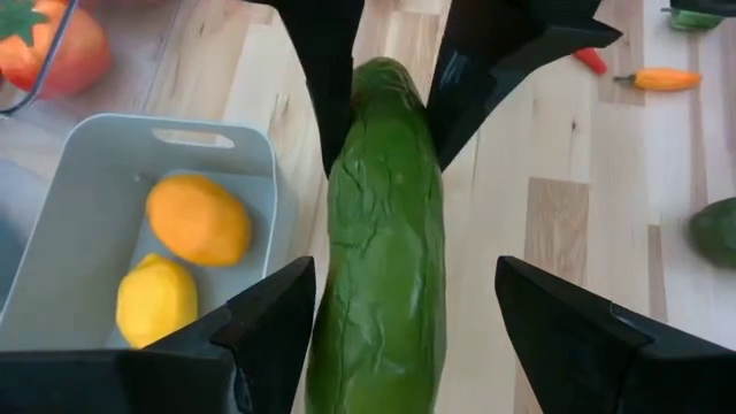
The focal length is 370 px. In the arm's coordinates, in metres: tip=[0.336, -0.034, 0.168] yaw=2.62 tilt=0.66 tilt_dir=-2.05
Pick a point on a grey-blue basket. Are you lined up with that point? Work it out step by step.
Grey-blue basket: pixel (69, 230)
Spot straight below the gripper: (405, 275)
Offset right in the picture ≈ -0.211 m
Offset up in the picture ≈ 0.047 m
Picture right, in the arm's axes = (cos(yaw), sin(yaw)) = (cos(2.62), sin(2.62)) = (-0.867, 0.498)
Picture up, in the arm's axes = (-sin(yaw), cos(yaw)) = (-0.498, -0.867)
Move = offset right × picture right + offset up × picture up = -0.211 × (-0.867, 0.498) + 0.047 × (-0.498, -0.867) = (0.160, -0.146) m
New position = tip + move = (0.336, -0.034) + (0.160, -0.146) = (0.496, -0.180) m
Length of the move = √(0.160² + (-0.146)²) = 0.217 m
Lined up (within 0.02 m)? 0.217 ≥ 0.02, so no
